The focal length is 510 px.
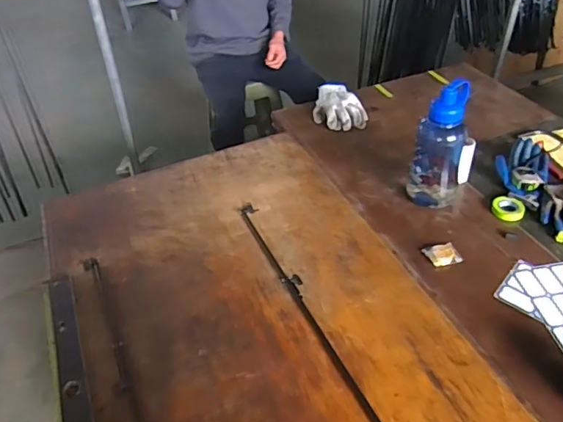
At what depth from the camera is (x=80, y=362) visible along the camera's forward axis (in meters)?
0.872

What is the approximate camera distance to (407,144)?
50.43 inches

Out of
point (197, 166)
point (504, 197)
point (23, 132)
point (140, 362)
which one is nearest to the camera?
point (140, 362)

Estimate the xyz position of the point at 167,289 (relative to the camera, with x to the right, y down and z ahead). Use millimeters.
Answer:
(-222, 154, 1006)

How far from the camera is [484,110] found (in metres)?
1.592

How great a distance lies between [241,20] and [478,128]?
109.0 cm

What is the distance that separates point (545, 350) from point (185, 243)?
2.332ft

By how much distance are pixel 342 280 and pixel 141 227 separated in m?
0.471

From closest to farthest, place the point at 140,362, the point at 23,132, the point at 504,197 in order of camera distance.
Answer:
1. the point at 140,362
2. the point at 504,197
3. the point at 23,132

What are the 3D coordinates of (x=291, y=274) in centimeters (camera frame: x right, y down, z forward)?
(2.0, 12.5, 99.3)

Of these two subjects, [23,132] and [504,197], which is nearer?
[504,197]

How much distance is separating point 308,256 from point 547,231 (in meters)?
0.497

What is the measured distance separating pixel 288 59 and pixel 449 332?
1.497 meters

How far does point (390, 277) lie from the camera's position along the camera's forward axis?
967 mm

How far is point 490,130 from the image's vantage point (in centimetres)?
149.0

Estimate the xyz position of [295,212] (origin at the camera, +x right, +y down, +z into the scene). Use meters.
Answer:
(0.032, 0.003, 1.136)

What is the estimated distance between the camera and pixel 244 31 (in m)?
2.126

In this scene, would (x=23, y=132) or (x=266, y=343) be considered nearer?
(x=266, y=343)

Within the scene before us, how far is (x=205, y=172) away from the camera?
1275mm

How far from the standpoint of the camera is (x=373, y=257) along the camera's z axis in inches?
39.67

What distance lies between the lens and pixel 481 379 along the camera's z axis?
78.7cm

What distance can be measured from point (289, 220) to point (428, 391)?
18.65 inches

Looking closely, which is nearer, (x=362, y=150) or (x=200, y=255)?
(x=200, y=255)
